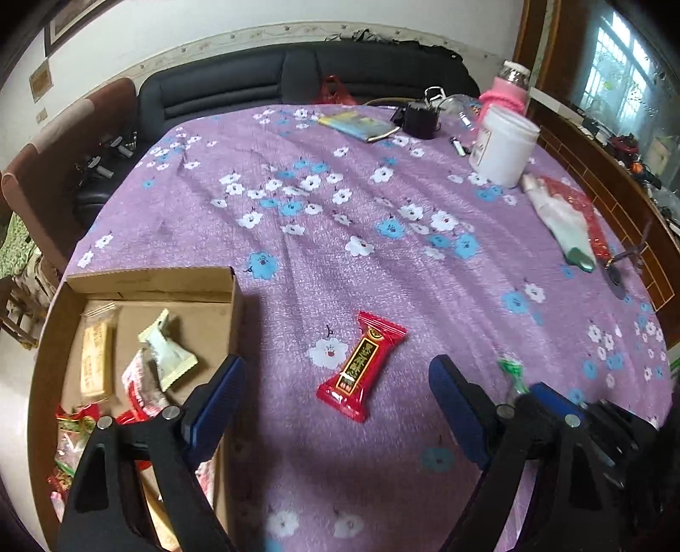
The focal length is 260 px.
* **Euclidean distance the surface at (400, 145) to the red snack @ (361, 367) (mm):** 327
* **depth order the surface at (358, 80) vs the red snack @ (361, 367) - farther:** surface at (358, 80)
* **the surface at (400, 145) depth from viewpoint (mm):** 340
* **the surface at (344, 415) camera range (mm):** 150
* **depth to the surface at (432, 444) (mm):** 139
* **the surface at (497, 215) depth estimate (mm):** 264
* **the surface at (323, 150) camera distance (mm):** 316
